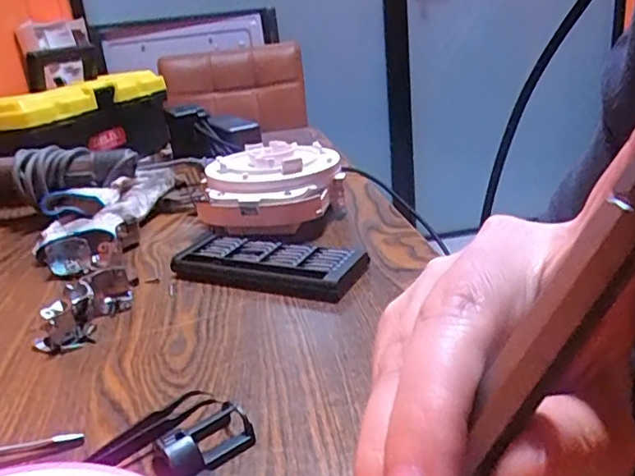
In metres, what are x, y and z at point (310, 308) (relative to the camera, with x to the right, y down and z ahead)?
(-0.005, 0.053, 0.434)

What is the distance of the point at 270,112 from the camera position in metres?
1.52

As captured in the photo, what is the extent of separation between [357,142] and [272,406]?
1846 millimetres

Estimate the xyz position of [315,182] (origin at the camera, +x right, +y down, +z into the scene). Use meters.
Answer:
(-0.002, -0.053, 0.560)

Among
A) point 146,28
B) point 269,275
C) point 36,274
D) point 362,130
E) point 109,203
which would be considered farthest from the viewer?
point 362,130

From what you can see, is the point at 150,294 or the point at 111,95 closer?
the point at 150,294

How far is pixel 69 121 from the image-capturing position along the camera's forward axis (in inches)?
30.85

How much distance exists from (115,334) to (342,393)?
0.18 meters

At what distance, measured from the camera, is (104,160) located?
651 mm

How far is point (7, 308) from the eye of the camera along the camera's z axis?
473 millimetres

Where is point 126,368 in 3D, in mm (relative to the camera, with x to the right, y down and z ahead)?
(-123, 84, 378)

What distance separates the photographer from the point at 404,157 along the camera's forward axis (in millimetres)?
2277

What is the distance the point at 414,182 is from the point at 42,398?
2.13m

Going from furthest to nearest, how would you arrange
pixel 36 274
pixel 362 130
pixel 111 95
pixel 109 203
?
pixel 362 130
pixel 111 95
pixel 109 203
pixel 36 274

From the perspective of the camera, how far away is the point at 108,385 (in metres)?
0.36

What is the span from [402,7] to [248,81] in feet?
2.44

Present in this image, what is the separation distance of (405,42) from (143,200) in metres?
1.55

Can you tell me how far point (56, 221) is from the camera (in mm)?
615

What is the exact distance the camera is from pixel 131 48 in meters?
1.63

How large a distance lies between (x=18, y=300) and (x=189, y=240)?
16.7 cm

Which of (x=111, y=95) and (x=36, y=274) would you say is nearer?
(x=36, y=274)

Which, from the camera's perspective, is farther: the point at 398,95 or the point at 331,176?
the point at 398,95

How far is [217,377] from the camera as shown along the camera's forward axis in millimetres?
358
